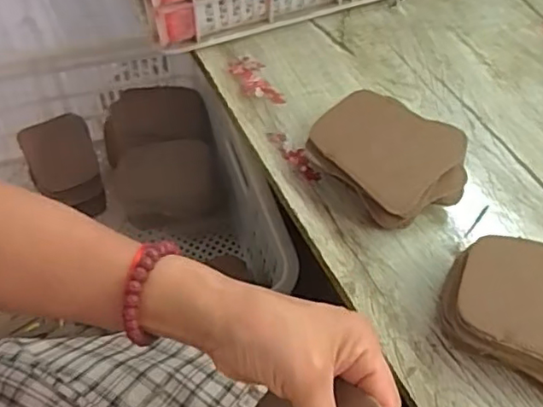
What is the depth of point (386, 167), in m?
0.48
